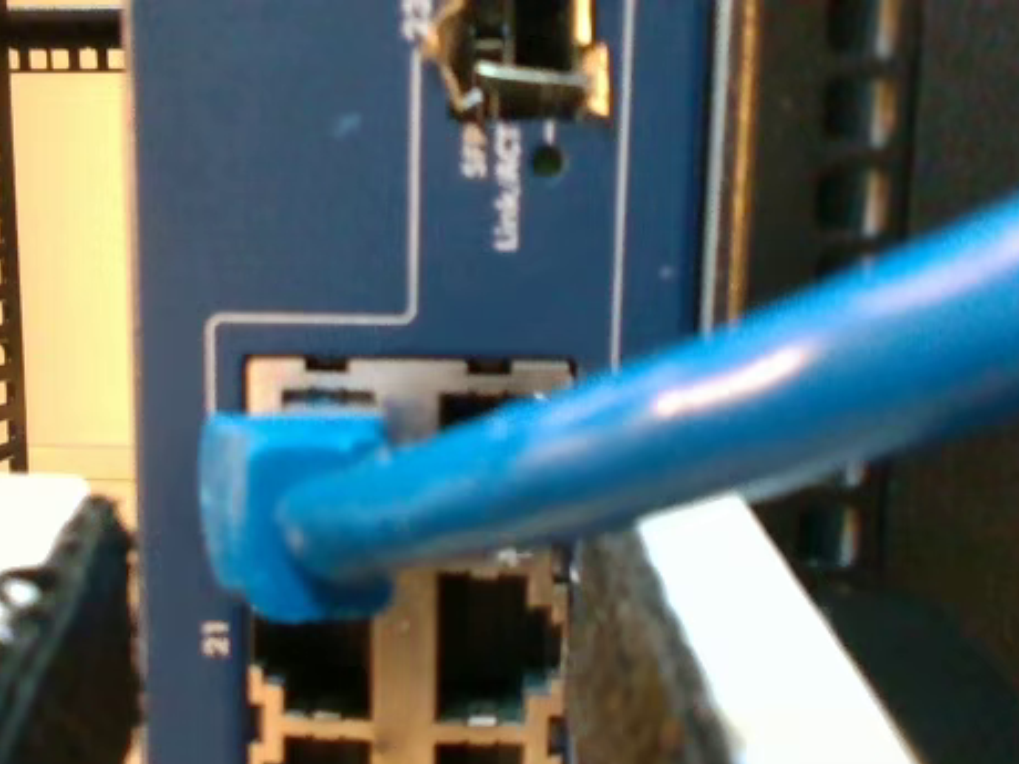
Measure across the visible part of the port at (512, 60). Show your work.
Real size ≈ 1.3 cm
Opposite edges: (433, 60), (608, 60)
Size in pixels = 608 - 433 = 175 px
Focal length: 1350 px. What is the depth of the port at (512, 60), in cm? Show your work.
Depth = focal length * real size / size in pixels = 1350 * 1.3 / 175 = 10.0 cm
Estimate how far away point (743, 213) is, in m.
0.093
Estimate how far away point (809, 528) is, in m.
0.097
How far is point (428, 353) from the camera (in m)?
0.106
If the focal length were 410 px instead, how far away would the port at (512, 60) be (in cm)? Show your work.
Depth = focal length * real size / size in pixels = 410 * 1.3 / 175 = 3.0 cm
